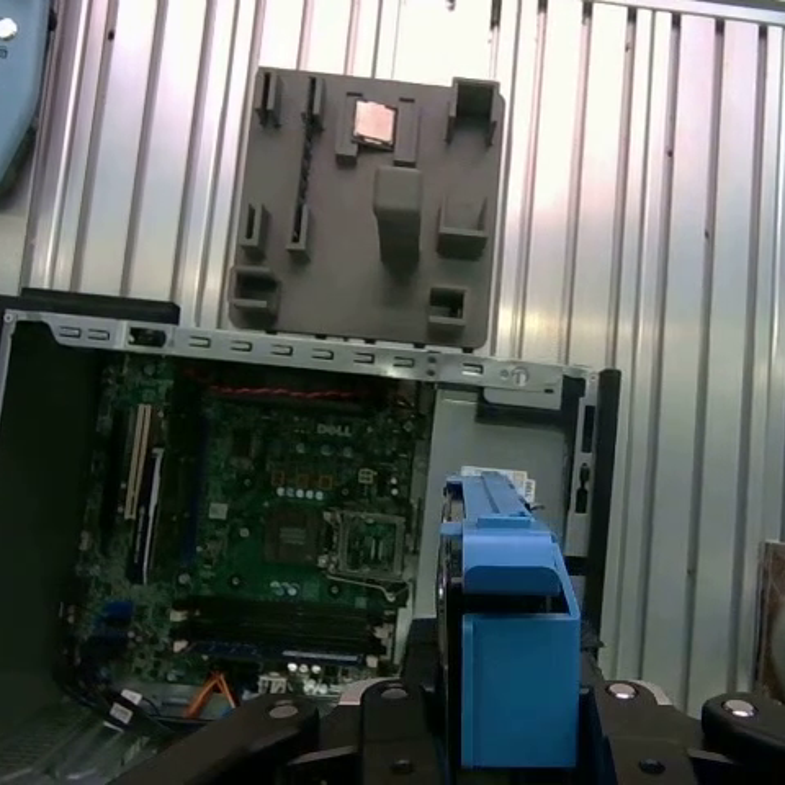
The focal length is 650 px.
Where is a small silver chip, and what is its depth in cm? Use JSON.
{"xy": [376, 118], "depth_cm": 52.6}
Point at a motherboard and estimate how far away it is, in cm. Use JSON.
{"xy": [249, 560], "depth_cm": 49.0}
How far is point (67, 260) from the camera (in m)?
0.517
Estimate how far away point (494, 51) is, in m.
0.557
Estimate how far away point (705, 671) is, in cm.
52.8
